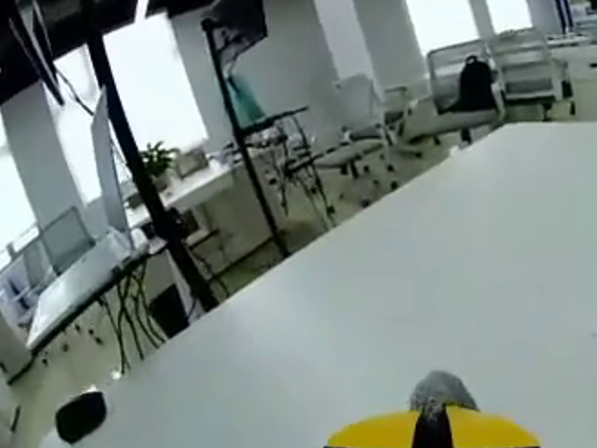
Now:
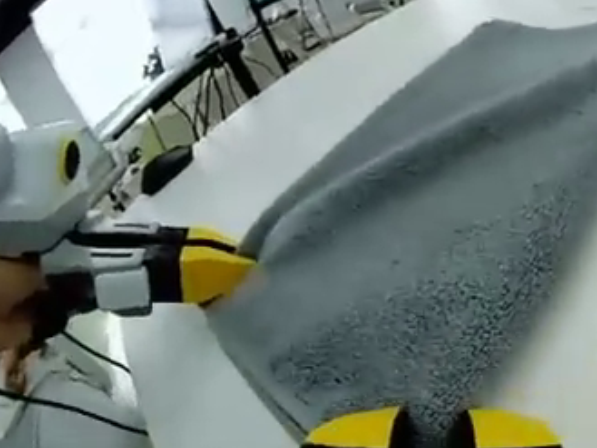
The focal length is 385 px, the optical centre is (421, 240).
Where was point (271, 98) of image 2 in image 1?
[182, 365]
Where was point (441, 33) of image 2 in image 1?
[377, 344]
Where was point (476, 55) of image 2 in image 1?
out of view
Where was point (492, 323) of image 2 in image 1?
out of view
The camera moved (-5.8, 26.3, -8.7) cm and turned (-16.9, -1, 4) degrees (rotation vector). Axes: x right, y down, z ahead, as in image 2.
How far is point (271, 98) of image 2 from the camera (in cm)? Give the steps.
Same point in image 1: (182, 365)
Lens distortion: too large to triangulate
Estimated depth ≈ 51.1 cm
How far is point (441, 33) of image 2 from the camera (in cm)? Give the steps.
Same point in image 1: (377, 344)
Lens distortion: too large to triangulate
Estimated depth ≈ 44.7 cm
